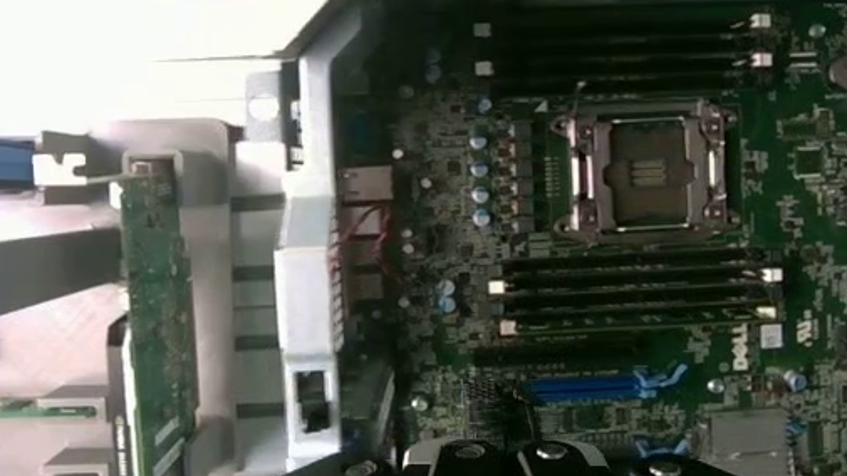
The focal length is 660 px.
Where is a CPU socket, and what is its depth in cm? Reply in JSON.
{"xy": [646, 161], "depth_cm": 36.0}
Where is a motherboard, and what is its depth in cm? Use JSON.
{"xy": [631, 240], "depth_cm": 36.0}
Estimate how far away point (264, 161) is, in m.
0.376
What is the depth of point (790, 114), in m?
0.364
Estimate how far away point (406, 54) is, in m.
0.354
